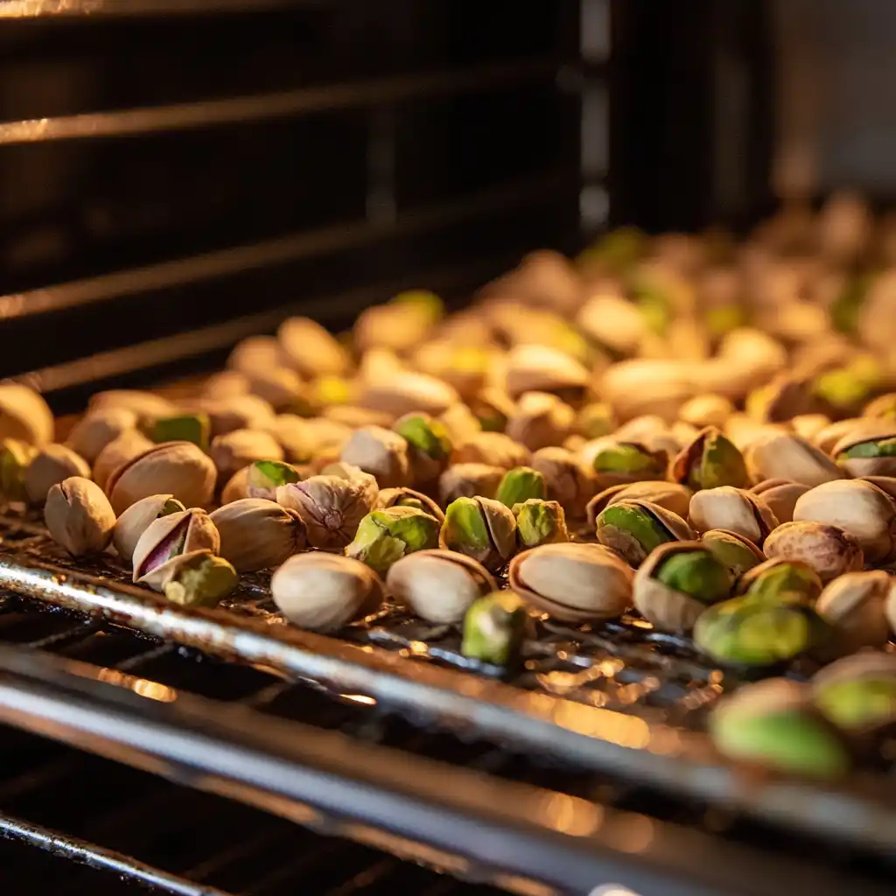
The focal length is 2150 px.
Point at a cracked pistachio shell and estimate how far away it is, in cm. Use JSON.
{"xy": [778, 731], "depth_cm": 28.2}
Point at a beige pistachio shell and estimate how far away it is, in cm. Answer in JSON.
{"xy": [572, 581], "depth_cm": 35.0}
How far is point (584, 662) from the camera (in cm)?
33.7
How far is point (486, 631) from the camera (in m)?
0.333
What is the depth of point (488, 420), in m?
0.453
